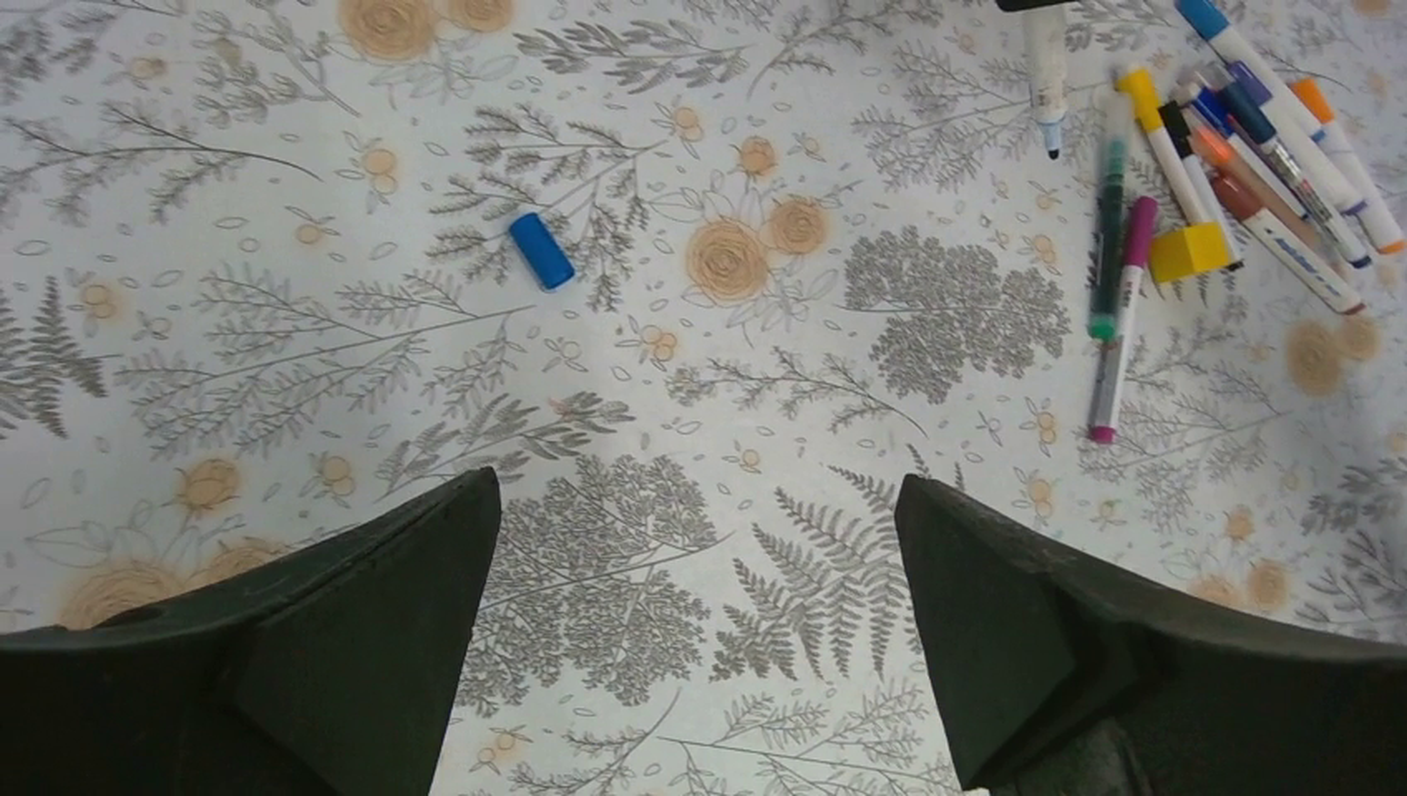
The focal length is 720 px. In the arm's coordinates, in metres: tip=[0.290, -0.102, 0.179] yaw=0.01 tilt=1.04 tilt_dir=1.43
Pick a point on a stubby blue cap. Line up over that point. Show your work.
Stubby blue cap: pixel (530, 232)
Spot straight below the gripper: (604, 505)
Offset right in the image ≈ -0.036 m
Offset up in the image ≈ 0.114 m
Image right, in the arm's axes = (cos(yaw), sin(yaw)) = (cos(0.01), sin(0.01)) = (1.000, 0.010)
Image up, in the arm's axes = (-sin(yaw), cos(yaw)) = (-0.010, 1.000)
Move = offset right · image right + offset up · image up = -0.036 · (1.000, 0.010) + 0.114 · (-0.010, 1.000) = (-0.037, 0.114) m
New position = tip + move = (0.290, -0.102) + (-0.037, 0.114) = (0.253, 0.012) m
Distance to move = √((-0.037)² + 0.114²) = 0.120 m
Lined up already (within 0.02 m)? 0.120 ≥ 0.02, so no
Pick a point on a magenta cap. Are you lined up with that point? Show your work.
Magenta cap: pixel (1145, 206)
Spot straight below the gripper: (604, 505)
Offset right in the image ≈ 0.292 m
Offset up in the image ≈ 0.165 m
Image right, in the arm's axes = (cos(yaw), sin(yaw)) = (cos(0.01), sin(0.01)) = (1.000, 0.010)
Image up, in the arm's axes = (-sin(yaw), cos(yaw)) = (-0.010, 1.000)
Move = offset right · image right + offset up · image up = 0.292 · (1.000, 0.010) + 0.165 · (-0.010, 1.000) = (0.290, 0.168) m
New position = tip + move = (0.290, -0.102) + (0.290, 0.168) = (0.580, 0.066) m
Distance to move = √(0.290² + 0.168²) = 0.335 m
Lined up (within 0.02 m)? 0.335 ≥ 0.02, so no
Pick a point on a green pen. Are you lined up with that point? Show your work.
Green pen: pixel (1120, 106)
Spot straight below the gripper: (604, 505)
Offset right in the image ≈ 0.289 m
Offset up in the image ≈ 0.229 m
Image right, in the arm's axes = (cos(yaw), sin(yaw)) = (cos(0.01), sin(0.01)) = (1.000, 0.010)
Image up, in the arm's axes = (-sin(yaw), cos(yaw)) = (-0.010, 1.000)
Move = offset right · image right + offset up · image up = 0.289 · (1.000, 0.010) + 0.229 · (-0.010, 1.000) = (0.287, 0.232) m
New position = tip + move = (0.290, -0.102) + (0.287, 0.232) = (0.577, 0.130) m
Distance to move = √(0.287² + 0.232²) = 0.369 m
Lined up (within 0.02 m)? 0.369 ≥ 0.02, so no
